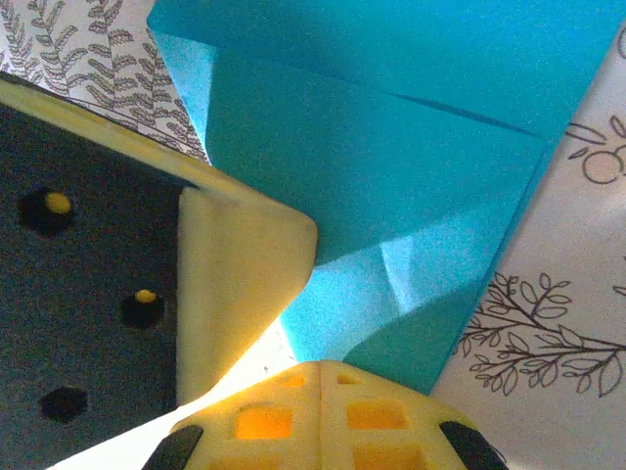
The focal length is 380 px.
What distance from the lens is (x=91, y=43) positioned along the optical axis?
0.384 feet

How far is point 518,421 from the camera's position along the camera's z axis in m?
0.073

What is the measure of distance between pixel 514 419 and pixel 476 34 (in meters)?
0.071

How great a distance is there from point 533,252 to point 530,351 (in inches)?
0.73

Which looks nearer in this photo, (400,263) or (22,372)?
(22,372)

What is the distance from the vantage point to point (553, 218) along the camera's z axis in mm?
64

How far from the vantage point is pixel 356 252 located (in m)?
0.082

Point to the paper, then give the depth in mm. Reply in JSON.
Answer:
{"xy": [391, 176], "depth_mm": 74}

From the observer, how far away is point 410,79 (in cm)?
6.9

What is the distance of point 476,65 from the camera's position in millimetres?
64

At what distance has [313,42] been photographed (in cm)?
7.7

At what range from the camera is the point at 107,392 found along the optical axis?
54mm

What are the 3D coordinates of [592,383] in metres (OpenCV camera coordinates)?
(0.048, 0.026, 0.065)

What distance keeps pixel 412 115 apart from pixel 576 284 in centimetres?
4.0

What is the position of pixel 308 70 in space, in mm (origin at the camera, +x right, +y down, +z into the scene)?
(-2, -34, 79)

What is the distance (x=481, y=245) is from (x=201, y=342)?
0.051 metres

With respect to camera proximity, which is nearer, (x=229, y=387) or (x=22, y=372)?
(x=22, y=372)

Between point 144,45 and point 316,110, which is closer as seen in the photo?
point 316,110
